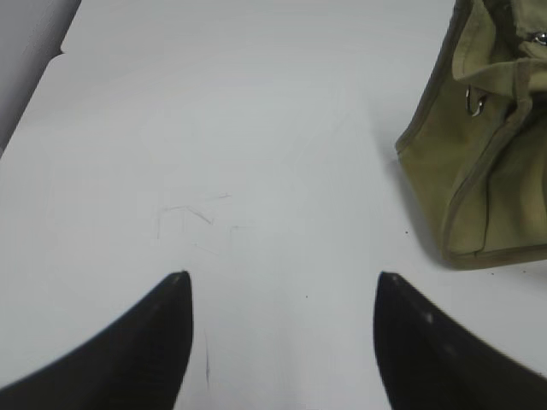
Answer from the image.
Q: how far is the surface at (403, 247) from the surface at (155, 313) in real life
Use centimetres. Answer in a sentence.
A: In the real scene, the surface at (155, 313) and the surface at (403, 247) are separated by 29.1 centimeters, point to point.
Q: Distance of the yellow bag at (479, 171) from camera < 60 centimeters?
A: Yes
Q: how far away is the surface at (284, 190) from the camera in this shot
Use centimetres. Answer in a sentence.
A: The surface at (284, 190) appears at a camera distance of 39.8 centimeters.
